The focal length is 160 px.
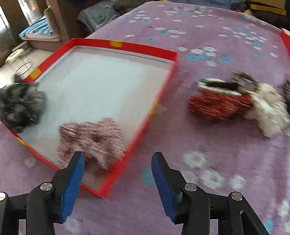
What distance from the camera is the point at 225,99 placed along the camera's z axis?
0.644ft

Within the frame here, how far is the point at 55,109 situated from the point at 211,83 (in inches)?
10.05

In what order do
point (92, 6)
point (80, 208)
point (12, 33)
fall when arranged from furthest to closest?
point (12, 33) > point (92, 6) > point (80, 208)

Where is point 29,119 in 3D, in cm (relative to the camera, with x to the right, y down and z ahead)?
(-18.4, 0.5, 21.6)

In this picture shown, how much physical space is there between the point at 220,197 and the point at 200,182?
0.10 metres

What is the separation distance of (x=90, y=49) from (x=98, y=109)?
18.7cm

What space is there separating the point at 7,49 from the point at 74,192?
12.074 ft

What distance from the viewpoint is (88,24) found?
56.50 inches

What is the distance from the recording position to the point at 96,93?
10.15 inches

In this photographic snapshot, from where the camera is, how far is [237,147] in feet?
0.63

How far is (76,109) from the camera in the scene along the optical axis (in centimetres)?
24.1

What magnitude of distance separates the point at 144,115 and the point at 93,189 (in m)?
0.12

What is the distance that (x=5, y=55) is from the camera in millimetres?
2182

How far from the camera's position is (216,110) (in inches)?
7.49

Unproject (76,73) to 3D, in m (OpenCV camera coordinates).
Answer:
(-0.132, -0.085, 0.292)

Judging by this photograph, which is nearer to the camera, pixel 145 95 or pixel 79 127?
pixel 79 127

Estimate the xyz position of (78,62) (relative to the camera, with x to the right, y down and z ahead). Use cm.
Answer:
(-13.9, -12.1, 31.7)

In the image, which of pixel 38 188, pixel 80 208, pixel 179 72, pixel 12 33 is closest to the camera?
pixel 38 188

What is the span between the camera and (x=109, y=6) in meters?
1.48

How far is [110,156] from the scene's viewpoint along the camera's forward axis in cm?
16.6

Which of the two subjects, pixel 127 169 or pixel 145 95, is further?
pixel 145 95

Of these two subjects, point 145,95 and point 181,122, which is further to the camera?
point 145,95

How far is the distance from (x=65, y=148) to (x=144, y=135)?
10.2 centimetres
